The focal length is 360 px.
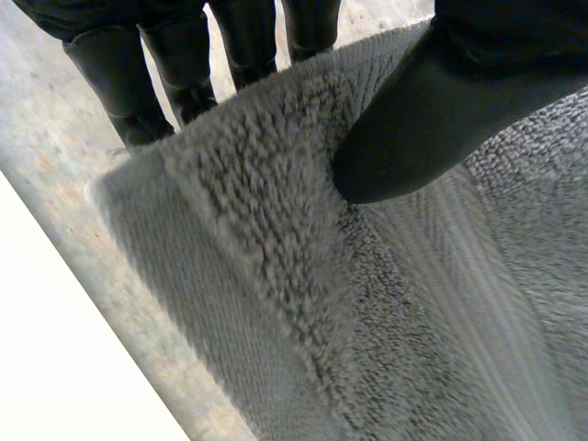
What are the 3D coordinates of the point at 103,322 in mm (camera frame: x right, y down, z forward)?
(-348, 179, 651)

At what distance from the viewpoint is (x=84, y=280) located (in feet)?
2.145

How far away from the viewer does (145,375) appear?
651 millimetres

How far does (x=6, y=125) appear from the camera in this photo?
2.187ft

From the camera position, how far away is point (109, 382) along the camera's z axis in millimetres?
631

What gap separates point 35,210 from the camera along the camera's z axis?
65.9cm

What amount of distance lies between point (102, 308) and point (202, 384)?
9.04 inches

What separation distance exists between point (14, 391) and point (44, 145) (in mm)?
431

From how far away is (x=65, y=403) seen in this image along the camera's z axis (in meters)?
0.605

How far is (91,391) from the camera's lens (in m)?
0.620

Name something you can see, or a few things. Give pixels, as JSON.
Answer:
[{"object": "cloth", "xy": [303, 304]}]

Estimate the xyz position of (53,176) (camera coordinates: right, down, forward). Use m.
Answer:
(-0.450, -0.087, 0.667)

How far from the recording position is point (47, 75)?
2.242 ft

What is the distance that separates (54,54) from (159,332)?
56.8 centimetres

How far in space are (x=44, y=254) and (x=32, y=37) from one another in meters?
0.418
